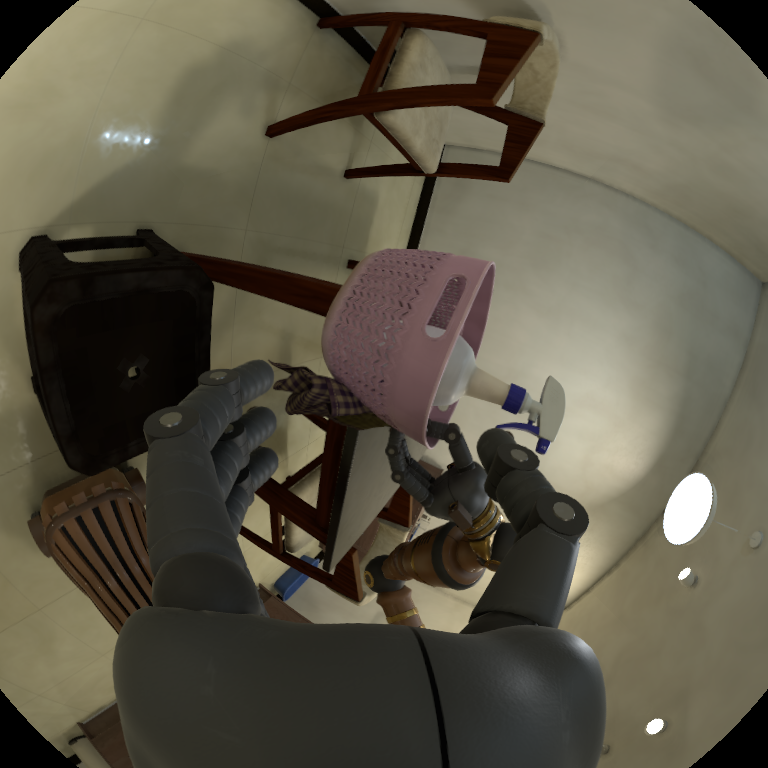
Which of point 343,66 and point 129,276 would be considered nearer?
point 129,276

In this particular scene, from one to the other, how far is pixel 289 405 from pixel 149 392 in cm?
26.1

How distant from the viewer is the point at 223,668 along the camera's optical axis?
0.02 metres

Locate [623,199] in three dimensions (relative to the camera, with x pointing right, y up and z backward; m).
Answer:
(1.553, 1.196, -1.197)

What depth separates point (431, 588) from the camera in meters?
2.73

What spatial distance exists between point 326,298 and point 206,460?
40.4cm

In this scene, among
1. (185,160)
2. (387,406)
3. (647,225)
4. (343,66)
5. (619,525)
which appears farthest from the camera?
(619,525)

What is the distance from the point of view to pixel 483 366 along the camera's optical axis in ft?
6.45

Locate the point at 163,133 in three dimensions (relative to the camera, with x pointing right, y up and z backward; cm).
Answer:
(-58.7, 66.7, -42.1)

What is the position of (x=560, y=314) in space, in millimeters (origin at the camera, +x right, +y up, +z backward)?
(1137, 448, -1635)

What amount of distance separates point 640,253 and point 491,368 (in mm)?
1350

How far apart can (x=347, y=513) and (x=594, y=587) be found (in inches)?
118.12

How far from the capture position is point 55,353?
0.20 metres

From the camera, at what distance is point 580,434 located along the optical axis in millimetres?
1744

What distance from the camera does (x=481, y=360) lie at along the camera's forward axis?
196.1 cm

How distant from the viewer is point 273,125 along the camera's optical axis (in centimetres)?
66.7

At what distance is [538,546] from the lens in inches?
2.60

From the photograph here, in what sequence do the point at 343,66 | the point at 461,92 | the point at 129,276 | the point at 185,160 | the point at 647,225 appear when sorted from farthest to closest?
the point at 647,225 > the point at 343,66 > the point at 185,160 > the point at 461,92 > the point at 129,276

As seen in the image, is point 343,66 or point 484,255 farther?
point 484,255

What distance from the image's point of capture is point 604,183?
1223mm

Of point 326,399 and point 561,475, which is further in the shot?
point 561,475

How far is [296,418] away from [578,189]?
229.7cm

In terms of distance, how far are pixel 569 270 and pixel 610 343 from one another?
543mm
